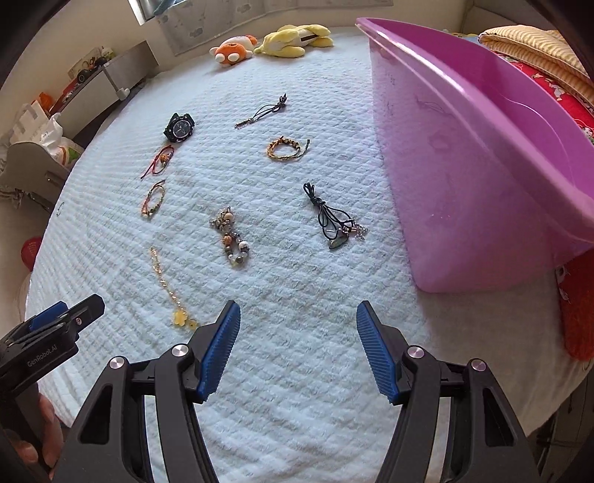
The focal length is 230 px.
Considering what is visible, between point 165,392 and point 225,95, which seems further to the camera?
point 225,95

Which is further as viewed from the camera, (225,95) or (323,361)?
(225,95)

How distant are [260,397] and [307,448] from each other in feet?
0.226

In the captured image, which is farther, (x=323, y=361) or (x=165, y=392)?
(x=323, y=361)

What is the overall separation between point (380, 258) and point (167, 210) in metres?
0.301

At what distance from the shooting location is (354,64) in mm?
453

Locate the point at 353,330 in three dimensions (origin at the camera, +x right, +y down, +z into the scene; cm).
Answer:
(5.1, 7.2, 20.3)

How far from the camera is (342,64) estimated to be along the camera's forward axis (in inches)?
17.99

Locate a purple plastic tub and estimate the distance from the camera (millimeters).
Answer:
(464,167), 79 millimeters

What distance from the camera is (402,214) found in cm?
22.2

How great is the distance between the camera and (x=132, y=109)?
1.966 feet

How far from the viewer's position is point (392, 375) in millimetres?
68

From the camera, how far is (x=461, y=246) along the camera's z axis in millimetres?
111

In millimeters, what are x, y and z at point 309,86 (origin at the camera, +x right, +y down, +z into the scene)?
(25, -370, 406)

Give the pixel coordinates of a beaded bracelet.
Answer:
[231,238]

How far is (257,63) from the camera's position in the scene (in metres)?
0.527

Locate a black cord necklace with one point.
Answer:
[330, 219]

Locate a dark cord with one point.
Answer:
[261,112]

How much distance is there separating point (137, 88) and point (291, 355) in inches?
52.43

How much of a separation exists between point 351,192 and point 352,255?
8.4 cm

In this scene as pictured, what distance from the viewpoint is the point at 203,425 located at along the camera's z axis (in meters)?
0.173
